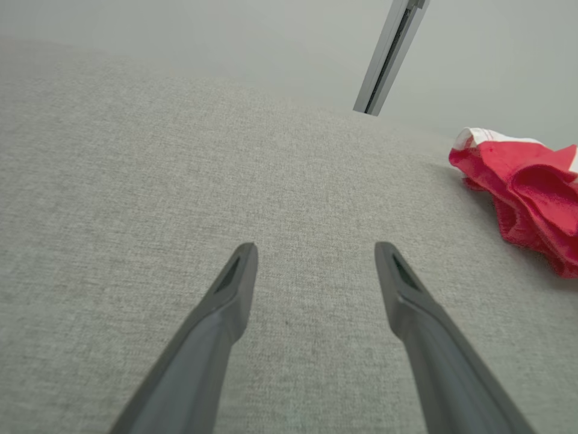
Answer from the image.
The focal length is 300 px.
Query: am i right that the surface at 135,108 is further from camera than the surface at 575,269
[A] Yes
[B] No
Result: [A] Yes
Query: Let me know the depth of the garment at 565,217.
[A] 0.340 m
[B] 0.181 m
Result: [B] 0.181 m
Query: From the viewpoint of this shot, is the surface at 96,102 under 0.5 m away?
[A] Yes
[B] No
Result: [A] Yes
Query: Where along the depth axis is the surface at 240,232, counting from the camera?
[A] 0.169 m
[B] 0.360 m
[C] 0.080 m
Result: [A] 0.169 m
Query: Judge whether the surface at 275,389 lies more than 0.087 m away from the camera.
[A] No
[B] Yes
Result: [B] Yes
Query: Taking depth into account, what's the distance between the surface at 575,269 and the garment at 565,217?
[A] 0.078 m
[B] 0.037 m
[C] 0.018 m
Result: [B] 0.037 m
